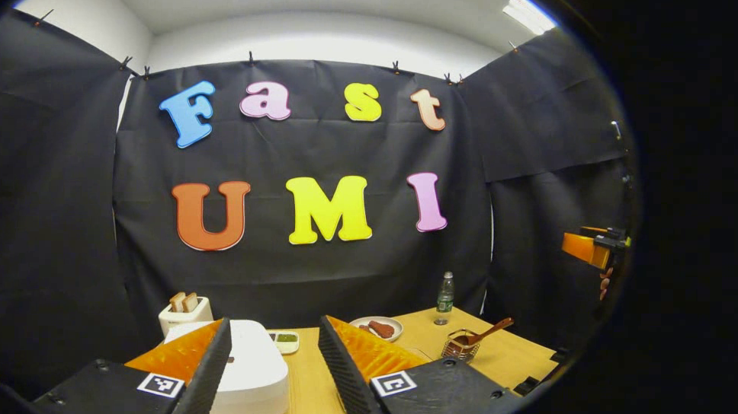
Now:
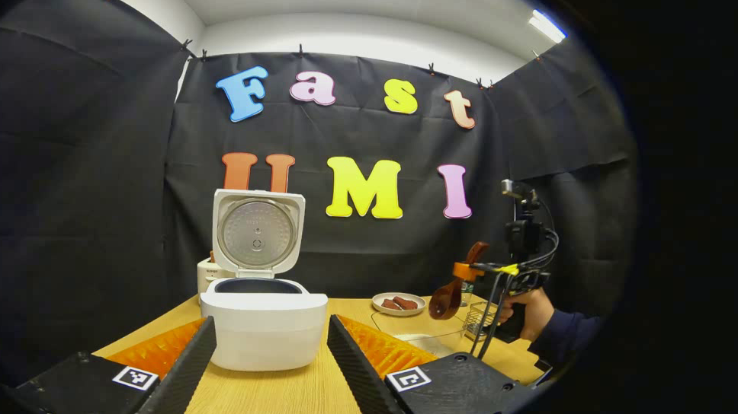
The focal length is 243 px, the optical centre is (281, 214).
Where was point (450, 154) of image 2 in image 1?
[420, 161]
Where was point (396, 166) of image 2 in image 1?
[361, 181]
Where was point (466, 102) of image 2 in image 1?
[434, 101]
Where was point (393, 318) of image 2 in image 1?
hidden
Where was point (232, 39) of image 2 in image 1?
[179, 51]
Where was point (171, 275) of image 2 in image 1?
[140, 318]
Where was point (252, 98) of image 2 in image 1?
[199, 119]
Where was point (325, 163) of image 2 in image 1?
[283, 186]
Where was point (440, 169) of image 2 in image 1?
[410, 179]
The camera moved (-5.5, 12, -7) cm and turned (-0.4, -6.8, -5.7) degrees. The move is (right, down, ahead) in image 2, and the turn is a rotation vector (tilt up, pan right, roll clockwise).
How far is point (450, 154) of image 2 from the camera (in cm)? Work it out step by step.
Same point in image 1: (420, 161)
Lens distortion: too large to triangulate
Depth by eye ≈ 87.4 cm
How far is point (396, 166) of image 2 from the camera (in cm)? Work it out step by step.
Same point in image 1: (361, 181)
Lens distortion: too large to triangulate
Depth by eye ≈ 93.6 cm
